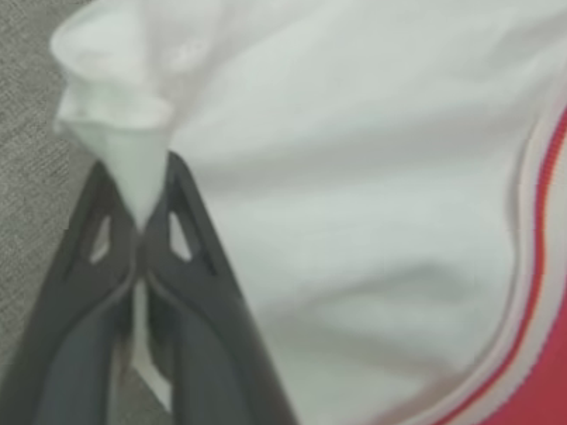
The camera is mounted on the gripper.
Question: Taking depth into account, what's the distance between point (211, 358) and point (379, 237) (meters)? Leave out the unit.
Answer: 0.077

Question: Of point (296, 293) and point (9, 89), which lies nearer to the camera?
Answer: point (296, 293)

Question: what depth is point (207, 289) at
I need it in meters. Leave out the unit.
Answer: 0.081

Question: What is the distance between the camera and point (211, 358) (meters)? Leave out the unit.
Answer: 0.073

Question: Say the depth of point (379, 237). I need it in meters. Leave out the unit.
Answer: 0.145

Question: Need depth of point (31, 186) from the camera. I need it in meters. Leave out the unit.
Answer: 0.167

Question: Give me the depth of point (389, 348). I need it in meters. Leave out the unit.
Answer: 0.147

